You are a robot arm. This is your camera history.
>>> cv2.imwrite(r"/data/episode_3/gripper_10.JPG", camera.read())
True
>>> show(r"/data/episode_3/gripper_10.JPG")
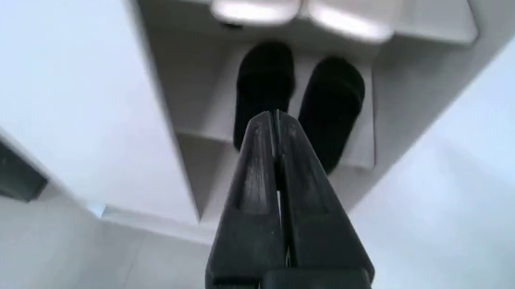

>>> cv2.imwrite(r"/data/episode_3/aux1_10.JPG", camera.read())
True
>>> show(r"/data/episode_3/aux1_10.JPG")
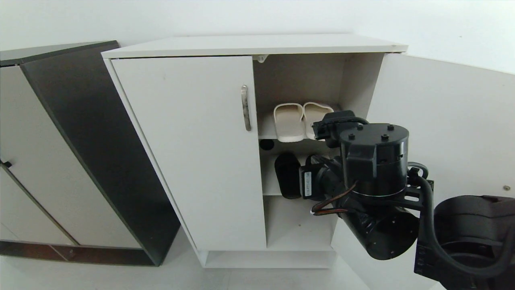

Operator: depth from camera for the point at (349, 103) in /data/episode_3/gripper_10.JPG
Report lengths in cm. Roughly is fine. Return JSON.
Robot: {"answer_cm": 41}
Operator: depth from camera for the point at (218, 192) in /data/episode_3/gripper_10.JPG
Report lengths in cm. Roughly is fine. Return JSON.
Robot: {"answer_cm": 65}
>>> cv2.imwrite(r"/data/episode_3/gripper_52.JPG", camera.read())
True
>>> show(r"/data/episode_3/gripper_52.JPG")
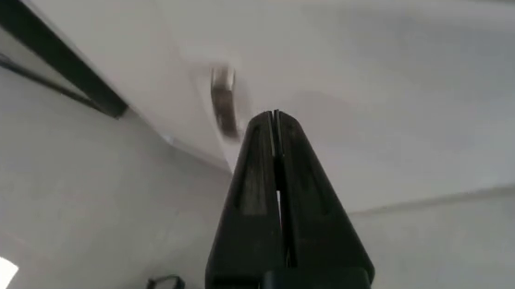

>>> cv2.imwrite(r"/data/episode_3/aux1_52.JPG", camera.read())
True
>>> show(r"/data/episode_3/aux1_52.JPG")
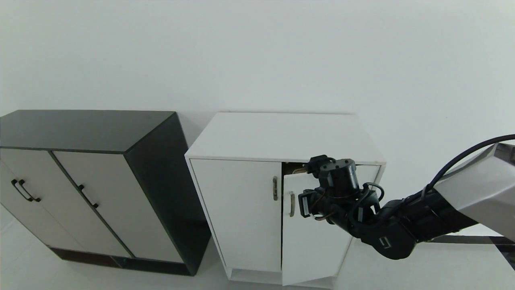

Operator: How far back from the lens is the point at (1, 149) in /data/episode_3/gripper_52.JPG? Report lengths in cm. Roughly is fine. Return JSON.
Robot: {"answer_cm": 92}
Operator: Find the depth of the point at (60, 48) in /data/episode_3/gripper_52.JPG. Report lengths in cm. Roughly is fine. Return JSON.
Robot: {"answer_cm": 64}
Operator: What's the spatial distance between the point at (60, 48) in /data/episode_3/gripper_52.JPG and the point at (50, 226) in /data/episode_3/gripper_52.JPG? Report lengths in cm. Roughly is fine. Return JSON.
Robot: {"answer_cm": 52}
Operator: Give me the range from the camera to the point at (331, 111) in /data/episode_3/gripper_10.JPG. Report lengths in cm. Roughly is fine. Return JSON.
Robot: {"answer_cm": 41}
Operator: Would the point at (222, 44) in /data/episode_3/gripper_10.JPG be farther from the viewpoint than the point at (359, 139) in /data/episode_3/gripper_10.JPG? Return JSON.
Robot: {"answer": true}
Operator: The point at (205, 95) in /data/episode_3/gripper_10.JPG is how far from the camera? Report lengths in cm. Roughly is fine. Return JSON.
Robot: {"answer_cm": 47}
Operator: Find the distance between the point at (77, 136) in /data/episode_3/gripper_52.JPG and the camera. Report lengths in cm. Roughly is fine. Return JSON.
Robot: {"answer_cm": 92}
